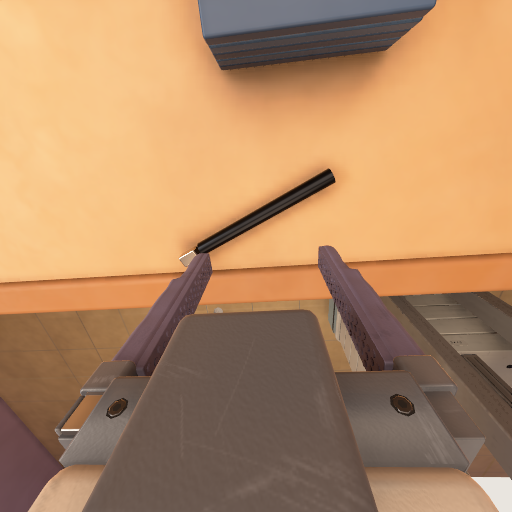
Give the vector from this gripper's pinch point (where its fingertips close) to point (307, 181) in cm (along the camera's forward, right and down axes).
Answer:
(5.1, 4.5, -7.7)

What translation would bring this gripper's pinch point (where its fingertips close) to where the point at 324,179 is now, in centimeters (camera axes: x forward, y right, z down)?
(4.5, 6.0, -7.6)

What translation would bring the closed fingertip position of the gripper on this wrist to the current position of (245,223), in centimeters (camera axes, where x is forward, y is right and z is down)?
(6.6, -1.7, -3.7)

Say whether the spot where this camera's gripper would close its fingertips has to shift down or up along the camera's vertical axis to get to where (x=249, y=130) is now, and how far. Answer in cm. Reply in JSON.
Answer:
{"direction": "up", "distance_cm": 12.3}

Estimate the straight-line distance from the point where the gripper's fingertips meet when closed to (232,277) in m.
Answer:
0.110

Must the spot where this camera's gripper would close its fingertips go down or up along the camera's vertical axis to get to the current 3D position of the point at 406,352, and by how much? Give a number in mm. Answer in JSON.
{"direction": "down", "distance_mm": 29}

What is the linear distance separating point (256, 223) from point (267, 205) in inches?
0.86

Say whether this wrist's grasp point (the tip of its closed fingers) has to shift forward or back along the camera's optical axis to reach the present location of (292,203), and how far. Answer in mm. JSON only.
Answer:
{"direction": "forward", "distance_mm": 56}

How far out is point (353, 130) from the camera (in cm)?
20.9

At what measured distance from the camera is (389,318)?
3.47 inches

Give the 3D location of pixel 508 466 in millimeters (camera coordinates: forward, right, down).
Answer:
(426, 485, 404)

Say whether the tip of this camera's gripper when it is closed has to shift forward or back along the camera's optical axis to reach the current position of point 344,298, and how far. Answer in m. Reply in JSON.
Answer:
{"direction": "back", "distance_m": 0.060}

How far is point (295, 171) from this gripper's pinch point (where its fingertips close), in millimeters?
111

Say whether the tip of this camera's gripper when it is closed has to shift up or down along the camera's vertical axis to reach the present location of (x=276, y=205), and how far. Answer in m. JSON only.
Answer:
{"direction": "up", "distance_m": 0.054}

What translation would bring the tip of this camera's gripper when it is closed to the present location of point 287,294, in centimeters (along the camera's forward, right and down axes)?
(10.8, 3.4, 4.5)

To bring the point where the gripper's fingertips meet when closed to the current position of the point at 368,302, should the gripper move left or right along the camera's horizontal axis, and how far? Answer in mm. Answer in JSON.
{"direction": "right", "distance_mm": 44}

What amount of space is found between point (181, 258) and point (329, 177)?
17.6 centimetres

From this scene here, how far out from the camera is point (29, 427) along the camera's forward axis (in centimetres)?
213.6

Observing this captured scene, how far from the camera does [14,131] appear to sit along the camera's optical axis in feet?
0.722
